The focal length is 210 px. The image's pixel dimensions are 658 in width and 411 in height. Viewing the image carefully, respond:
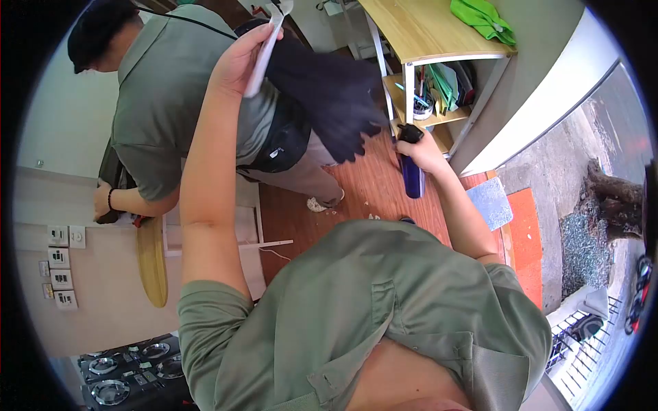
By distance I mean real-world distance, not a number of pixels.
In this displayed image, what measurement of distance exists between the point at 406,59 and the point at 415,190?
11.14 inches

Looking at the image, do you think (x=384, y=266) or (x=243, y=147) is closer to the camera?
(x=384, y=266)

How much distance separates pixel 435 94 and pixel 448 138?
1.430 ft

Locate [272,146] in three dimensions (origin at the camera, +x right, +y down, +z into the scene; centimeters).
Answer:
(-17.6, -18.0, 53.4)

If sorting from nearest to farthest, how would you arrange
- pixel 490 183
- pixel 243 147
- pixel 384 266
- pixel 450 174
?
pixel 384 266, pixel 450 174, pixel 243 147, pixel 490 183

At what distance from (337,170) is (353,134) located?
90.3 cm

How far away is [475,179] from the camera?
1.075m

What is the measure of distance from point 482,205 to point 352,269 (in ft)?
3.017

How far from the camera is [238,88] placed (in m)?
0.219

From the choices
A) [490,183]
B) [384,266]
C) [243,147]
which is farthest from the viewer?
[490,183]

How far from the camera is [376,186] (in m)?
1.273

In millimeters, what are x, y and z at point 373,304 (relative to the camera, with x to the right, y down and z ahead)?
(39, 99, 208)

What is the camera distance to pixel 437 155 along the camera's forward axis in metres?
0.316

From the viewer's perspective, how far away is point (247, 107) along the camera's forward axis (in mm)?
445

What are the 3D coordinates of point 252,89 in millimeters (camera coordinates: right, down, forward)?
(-94, -136, 192)

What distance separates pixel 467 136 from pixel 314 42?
139.8cm

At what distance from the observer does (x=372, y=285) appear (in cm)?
23.0

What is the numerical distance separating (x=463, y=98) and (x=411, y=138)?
0.445 m

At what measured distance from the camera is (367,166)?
1.303 m

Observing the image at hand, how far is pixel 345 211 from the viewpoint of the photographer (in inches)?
51.86

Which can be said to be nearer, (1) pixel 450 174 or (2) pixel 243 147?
(1) pixel 450 174

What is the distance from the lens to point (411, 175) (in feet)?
1.357
